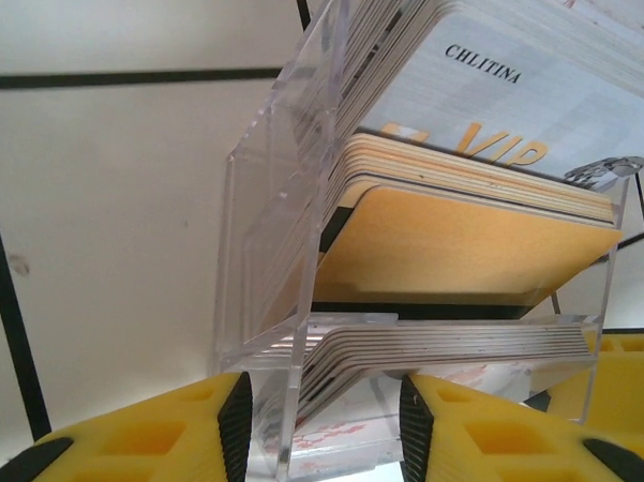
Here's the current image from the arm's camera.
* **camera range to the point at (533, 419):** 0.069 m
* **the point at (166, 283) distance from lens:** 0.117 m
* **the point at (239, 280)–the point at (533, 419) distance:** 0.085 m
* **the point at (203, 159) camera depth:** 0.124 m
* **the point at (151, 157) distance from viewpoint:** 0.117 m
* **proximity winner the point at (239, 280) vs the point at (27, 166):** the point at (27, 166)
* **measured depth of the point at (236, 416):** 0.080 m
